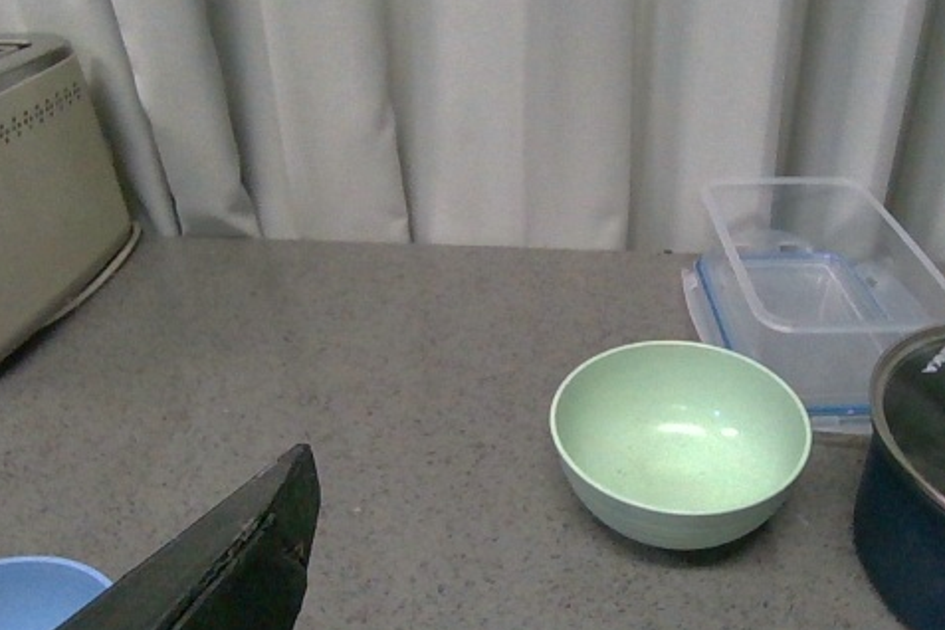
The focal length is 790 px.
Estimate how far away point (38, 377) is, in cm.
55.5
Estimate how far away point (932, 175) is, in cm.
67.0
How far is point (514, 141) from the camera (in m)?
0.655
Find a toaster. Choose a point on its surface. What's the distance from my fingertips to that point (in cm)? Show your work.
Where the fingertips would meet: pixel (625, 464), depth ≈ 10.0 cm
Toaster: pixel (32, 228), depth ≈ 57.2 cm
Forward = object depth − fingertip depth = 57.2 − 10.0 = 47.2 cm
Right of the fingertips ≈ -39.6 cm
Down from the fingertips ≈ -6.5 cm
Total distance = √(forward² + right² + down²) = √(47.2² + (-39.6)² + (-6.5)²) = 62.0 cm
